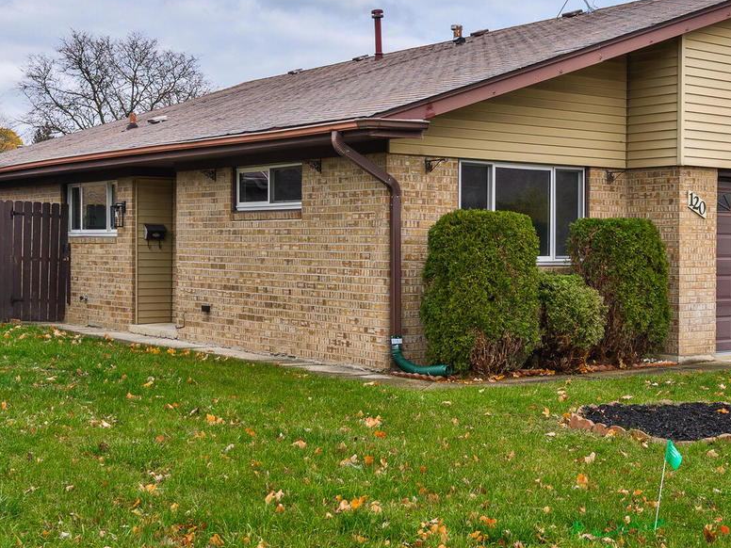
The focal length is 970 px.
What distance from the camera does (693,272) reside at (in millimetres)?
12047

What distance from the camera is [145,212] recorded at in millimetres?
15215

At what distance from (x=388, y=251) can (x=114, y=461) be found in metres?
5.11

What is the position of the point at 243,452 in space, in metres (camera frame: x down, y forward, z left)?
(1.15, 6.38, 0.78)

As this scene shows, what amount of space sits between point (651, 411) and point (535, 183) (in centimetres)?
464

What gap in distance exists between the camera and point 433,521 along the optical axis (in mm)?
5108

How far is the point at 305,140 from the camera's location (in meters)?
10.7

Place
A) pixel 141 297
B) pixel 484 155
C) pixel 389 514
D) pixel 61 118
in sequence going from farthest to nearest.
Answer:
1. pixel 61 118
2. pixel 141 297
3. pixel 484 155
4. pixel 389 514

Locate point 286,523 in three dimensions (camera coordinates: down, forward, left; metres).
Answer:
(1.28, 5.05, 0.40)

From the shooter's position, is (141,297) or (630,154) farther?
(141,297)

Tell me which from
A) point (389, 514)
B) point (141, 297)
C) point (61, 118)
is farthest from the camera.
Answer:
point (61, 118)

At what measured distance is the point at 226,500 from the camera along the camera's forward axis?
17.7ft

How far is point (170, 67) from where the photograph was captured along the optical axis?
44.1 meters

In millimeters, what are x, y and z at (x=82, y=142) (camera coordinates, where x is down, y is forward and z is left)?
(-2489, 18663, 5312)

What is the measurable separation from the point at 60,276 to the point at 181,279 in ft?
11.6

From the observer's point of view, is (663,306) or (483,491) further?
(663,306)

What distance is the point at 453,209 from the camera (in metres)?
11.2

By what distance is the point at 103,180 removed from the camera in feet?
52.6

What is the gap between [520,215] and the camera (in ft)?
34.2

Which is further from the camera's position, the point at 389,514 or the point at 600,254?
the point at 600,254

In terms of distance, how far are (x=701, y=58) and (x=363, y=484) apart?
857cm

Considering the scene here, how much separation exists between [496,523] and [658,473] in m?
1.58

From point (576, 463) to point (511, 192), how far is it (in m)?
5.86
